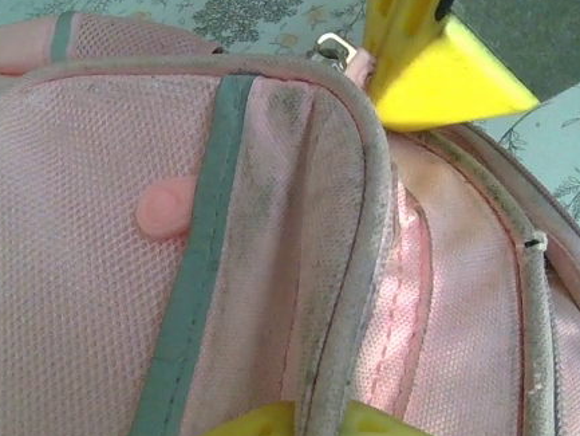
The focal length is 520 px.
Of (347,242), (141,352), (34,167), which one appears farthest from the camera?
(34,167)

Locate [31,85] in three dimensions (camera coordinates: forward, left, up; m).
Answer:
(0.147, 0.071, 0.037)

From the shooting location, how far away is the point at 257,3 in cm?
37.1

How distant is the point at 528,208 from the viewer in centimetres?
11.8

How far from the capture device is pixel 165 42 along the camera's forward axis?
0.527ft

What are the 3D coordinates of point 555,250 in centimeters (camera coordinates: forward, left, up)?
(11.5, -6.0, -0.7)

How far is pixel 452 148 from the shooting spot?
0.131 metres

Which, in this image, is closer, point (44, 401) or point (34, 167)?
point (44, 401)

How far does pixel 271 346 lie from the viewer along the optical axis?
0.100 metres

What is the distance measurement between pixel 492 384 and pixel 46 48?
158 millimetres

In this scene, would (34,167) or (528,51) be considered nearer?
(528,51)

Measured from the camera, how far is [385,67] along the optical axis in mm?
129

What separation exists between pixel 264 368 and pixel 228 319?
1.2 centimetres

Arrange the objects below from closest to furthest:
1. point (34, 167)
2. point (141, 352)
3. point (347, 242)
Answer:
1. point (347, 242)
2. point (141, 352)
3. point (34, 167)

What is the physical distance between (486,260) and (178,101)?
0.264 ft

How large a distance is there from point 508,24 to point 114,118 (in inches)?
3.71

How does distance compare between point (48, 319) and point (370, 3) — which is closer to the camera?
point (48, 319)

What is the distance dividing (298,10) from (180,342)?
1.008 ft

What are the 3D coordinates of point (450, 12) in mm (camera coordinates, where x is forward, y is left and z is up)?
(106, -32, 41)

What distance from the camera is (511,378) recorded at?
0.097 metres

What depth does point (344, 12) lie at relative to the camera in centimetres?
35.2

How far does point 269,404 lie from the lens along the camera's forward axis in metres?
0.087

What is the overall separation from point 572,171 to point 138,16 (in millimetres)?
307
